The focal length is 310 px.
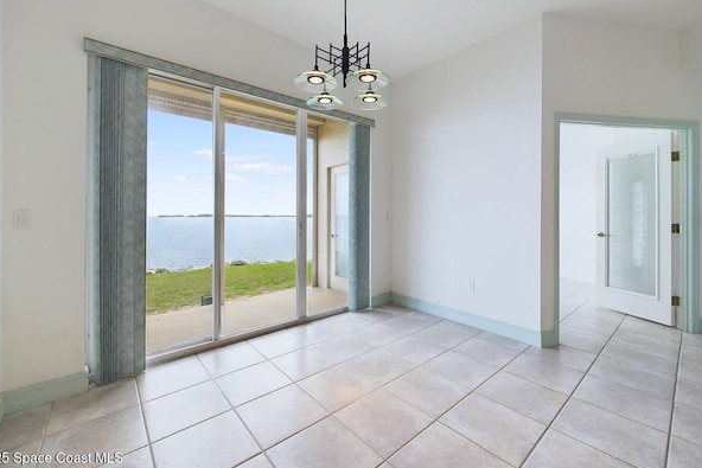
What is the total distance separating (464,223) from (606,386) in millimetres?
1875

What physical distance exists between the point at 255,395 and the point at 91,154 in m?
2.11

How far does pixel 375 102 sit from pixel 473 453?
221 cm

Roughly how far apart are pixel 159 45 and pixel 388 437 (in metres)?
3.31

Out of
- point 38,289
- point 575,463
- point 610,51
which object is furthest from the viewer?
point 610,51

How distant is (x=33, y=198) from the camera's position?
6.52ft

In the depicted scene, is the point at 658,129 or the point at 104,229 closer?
the point at 104,229

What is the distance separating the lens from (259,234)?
11.9 ft

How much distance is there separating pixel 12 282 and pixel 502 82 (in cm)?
440

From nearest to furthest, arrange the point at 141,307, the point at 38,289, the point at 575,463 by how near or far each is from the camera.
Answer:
the point at 575,463, the point at 38,289, the point at 141,307

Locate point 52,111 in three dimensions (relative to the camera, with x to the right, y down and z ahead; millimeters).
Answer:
(-2030, -833, 2023)

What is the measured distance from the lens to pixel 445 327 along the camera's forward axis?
3516 millimetres

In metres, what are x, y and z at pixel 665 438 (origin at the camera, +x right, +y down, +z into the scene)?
(1.77, 1.15, 1.79)

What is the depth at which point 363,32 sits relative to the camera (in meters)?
3.17

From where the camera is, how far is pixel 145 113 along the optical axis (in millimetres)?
2376

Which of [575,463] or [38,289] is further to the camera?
[38,289]

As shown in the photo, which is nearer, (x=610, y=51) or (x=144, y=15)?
(x=144, y=15)

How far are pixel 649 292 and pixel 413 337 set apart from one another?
2.96m

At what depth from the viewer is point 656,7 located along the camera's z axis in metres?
2.85

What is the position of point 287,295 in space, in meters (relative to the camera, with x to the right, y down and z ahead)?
(-0.91, 0.88, 4.39)

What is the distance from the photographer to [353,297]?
4066 millimetres

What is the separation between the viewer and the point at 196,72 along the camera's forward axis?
103 inches

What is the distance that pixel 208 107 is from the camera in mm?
2898
